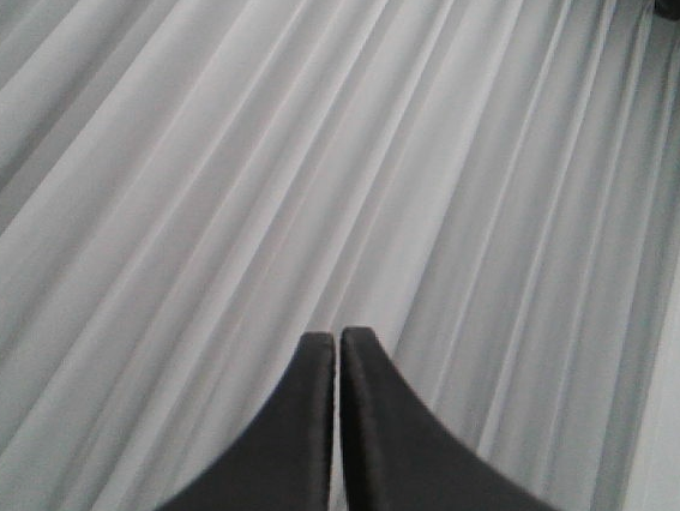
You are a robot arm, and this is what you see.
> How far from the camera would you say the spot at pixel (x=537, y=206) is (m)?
about 1.468 m
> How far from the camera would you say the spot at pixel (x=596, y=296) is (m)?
about 1.559 m
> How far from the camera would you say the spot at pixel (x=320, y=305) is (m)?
about 1.063 m
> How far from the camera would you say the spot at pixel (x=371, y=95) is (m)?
about 1.232 m
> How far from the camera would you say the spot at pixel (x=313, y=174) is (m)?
about 1.117 m
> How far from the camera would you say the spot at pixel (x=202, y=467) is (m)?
about 0.837 m
